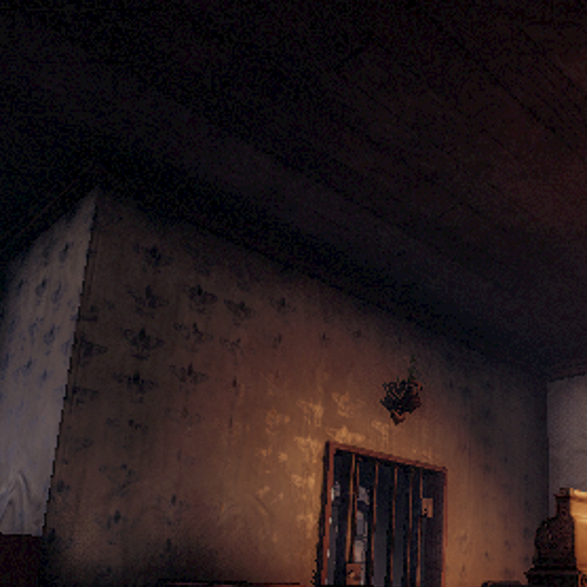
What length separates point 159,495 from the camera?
16.3ft

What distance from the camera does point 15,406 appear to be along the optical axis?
561 centimetres

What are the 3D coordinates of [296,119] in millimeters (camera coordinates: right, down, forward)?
(73, -1094, 4816)

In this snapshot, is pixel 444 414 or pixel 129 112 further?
pixel 444 414

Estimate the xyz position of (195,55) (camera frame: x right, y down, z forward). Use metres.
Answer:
(-0.51, -1.32, 4.45)

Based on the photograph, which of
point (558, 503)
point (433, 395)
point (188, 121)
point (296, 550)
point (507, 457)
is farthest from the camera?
point (507, 457)

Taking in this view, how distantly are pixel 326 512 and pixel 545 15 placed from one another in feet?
13.3

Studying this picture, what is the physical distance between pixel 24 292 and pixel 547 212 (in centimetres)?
438

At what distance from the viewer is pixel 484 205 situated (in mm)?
5403

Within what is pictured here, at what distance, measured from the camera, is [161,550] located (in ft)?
15.9

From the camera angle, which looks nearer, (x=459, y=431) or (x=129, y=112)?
(x=129, y=112)

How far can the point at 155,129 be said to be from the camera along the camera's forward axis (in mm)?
5145

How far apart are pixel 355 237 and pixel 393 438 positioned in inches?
78.6

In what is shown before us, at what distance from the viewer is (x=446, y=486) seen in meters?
6.74

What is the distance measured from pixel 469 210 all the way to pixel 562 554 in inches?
115

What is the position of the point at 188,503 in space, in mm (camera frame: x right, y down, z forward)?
(-764, 1591, 5083)

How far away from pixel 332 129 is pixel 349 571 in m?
3.63

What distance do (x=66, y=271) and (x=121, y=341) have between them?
2.40 ft

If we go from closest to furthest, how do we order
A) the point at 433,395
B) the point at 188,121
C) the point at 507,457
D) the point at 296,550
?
the point at 188,121 < the point at 296,550 < the point at 433,395 < the point at 507,457

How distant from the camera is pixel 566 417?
321 inches

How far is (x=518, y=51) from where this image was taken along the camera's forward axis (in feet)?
13.1

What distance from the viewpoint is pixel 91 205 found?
17.9 ft

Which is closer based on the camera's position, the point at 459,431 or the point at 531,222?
the point at 531,222
